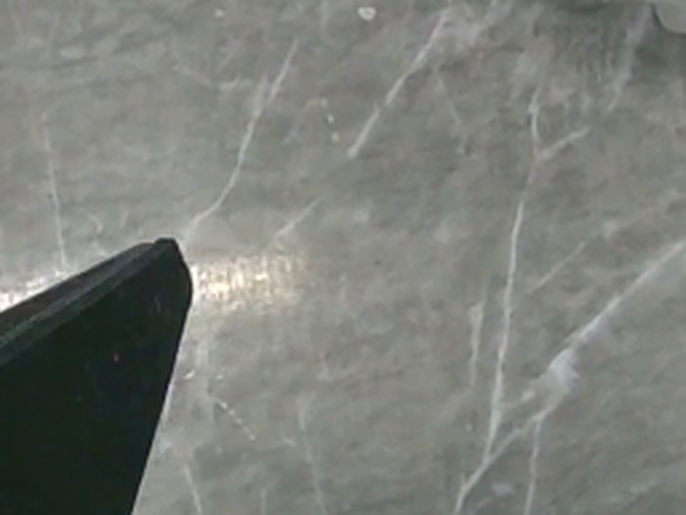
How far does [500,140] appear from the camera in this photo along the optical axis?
18.27 inches

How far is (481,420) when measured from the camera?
1.477 ft

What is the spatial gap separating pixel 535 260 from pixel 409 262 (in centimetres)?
5.6

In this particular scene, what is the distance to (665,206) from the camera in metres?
0.464

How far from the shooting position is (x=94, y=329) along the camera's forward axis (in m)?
0.127

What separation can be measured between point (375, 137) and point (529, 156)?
70mm

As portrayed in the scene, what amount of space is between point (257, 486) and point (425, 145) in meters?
0.159

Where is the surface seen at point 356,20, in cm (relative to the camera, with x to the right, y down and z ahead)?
(0.6, -10.7, 46.7)

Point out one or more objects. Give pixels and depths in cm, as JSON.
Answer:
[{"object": "grey marbled tabletop", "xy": [332, 38], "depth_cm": 46.6}]

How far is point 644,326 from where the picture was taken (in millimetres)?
458

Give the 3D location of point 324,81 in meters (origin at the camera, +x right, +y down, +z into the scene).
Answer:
(-0.008, -0.078, 0.463)

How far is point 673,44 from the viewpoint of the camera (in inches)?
18.63

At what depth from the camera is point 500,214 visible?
0.460 metres

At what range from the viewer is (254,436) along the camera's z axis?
44.6 centimetres

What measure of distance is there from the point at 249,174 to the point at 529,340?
140 millimetres

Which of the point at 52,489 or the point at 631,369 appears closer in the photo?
the point at 52,489
